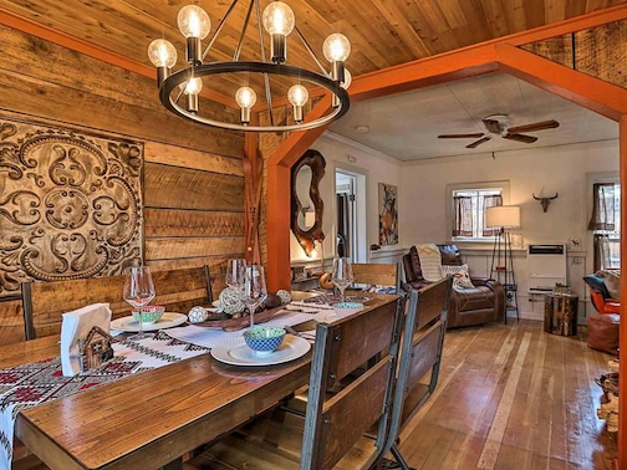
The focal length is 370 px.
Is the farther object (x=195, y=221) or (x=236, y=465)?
(x=195, y=221)

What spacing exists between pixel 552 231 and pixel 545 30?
142 inches

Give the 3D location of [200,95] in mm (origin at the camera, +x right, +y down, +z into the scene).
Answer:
(-849, -1061, 2914)

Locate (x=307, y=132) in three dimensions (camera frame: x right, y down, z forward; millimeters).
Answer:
(-37, -766, 2820)

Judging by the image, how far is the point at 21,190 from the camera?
1.98 meters

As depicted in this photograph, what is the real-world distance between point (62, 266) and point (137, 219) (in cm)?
50

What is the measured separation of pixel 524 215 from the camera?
4982 mm

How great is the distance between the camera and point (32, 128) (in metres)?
2.02

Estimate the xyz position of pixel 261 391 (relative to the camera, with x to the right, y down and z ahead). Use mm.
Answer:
(-131, 402, 967)

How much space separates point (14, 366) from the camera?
44.6 inches

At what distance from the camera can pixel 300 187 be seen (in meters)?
3.88

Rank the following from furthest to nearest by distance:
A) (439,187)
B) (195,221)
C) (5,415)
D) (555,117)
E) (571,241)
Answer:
(439,187) → (571,241) → (555,117) → (195,221) → (5,415)

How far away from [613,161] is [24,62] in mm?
5620

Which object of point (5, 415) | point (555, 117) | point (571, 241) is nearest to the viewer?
point (5, 415)

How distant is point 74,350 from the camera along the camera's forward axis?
1083mm

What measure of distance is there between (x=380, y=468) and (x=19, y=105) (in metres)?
2.48

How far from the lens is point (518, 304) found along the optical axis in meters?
4.96

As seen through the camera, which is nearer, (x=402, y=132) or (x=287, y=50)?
(x=287, y=50)

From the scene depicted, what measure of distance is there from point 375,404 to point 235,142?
8.33ft

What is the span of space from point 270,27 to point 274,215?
182 centimetres

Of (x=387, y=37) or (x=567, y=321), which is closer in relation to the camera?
(x=387, y=37)

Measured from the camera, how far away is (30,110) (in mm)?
2018

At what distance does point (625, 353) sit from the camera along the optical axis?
5.69 ft
